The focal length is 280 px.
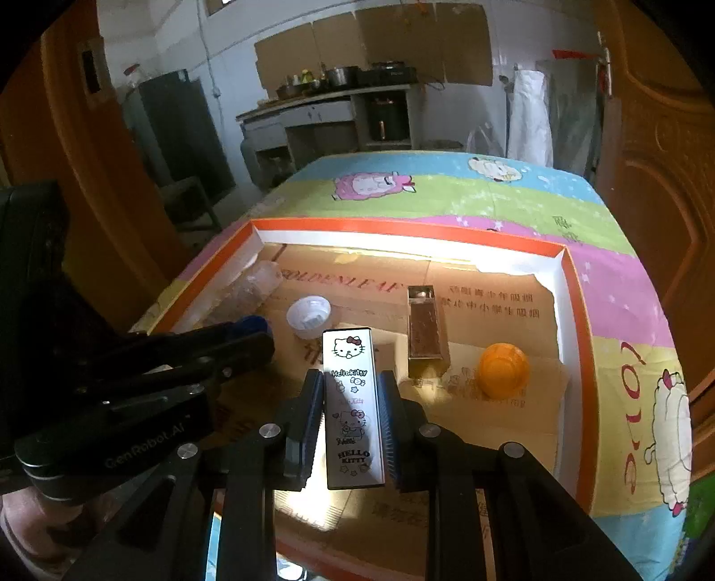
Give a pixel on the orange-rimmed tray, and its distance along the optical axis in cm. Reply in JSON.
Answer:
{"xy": [581, 340], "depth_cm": 11.9}

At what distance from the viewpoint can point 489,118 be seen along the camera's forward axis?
54.40 inches

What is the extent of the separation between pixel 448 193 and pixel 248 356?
0.291 metres

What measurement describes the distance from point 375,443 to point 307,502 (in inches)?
2.20

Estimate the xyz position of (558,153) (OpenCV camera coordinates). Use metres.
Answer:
(1.081, -0.799, 0.975)

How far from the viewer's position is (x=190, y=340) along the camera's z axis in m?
0.145

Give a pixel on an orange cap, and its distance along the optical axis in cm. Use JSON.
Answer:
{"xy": [504, 370], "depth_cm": 12.9}

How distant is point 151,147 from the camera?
1656 mm

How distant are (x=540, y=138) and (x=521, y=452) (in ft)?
4.554

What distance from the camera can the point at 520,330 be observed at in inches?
6.09

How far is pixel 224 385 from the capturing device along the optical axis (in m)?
0.169

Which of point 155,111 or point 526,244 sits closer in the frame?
point 526,244

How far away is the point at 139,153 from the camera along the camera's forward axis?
0.214m

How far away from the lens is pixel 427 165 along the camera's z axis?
1.256ft

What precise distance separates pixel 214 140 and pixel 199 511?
9.978 feet

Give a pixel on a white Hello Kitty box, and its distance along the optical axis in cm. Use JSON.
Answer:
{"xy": [353, 402], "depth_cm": 11.4}

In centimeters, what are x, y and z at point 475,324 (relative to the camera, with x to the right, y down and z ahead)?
(8.0, 1.2, 16.7)

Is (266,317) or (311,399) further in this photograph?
(266,317)

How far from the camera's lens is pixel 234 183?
256.9 centimetres

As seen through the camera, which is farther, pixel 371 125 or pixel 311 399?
pixel 371 125

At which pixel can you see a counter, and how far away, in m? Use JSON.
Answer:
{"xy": [322, 101], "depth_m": 1.301}
